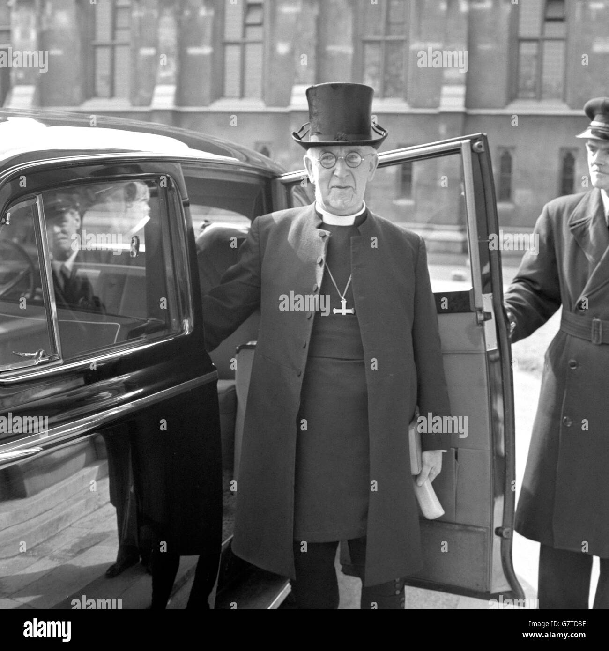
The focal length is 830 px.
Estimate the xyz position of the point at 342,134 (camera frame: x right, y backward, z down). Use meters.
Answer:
(0.13, -2.81, -0.65)

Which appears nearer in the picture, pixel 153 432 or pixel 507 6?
pixel 153 432

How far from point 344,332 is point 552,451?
1.18 m

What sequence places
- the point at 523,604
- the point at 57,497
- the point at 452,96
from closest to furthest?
the point at 57,497 < the point at 523,604 < the point at 452,96

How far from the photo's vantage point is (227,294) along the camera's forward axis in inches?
116

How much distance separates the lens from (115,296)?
280 cm

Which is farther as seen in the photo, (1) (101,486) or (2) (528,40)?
(2) (528,40)

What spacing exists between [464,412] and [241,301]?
932mm

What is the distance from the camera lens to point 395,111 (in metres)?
22.9

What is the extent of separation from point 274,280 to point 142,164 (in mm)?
610

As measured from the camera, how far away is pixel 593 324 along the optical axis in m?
3.33

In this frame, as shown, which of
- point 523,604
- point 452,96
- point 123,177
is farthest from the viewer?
point 452,96

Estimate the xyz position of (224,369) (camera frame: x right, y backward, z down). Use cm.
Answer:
(-41, -422, 22)

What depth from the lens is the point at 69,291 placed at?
2695 millimetres

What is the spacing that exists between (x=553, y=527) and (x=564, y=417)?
18.0 inches

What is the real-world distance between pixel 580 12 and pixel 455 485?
22.2 m

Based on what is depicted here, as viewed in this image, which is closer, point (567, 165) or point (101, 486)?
point (101, 486)

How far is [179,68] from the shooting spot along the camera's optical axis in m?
24.2

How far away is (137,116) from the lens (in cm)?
2503

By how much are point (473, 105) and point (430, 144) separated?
2080 centimetres

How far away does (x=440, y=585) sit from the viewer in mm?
3178

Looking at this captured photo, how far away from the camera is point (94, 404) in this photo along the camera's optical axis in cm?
237

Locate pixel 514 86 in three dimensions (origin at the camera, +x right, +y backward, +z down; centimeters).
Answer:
(579, -2297, -661)
